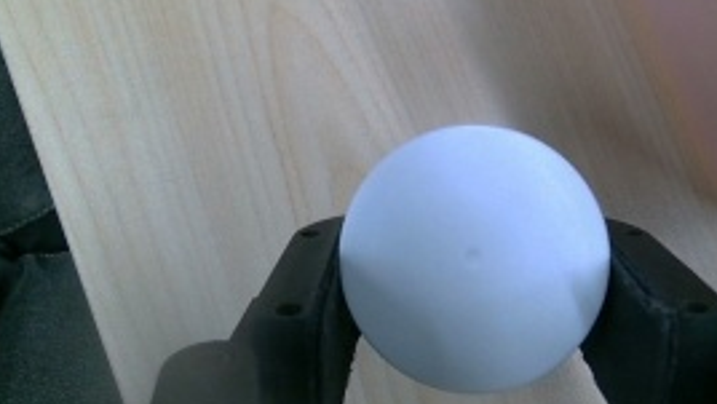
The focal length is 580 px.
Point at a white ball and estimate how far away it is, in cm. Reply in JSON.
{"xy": [474, 252], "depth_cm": 7.1}
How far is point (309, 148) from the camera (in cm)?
14.4
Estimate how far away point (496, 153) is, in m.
0.07
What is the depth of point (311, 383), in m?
0.07
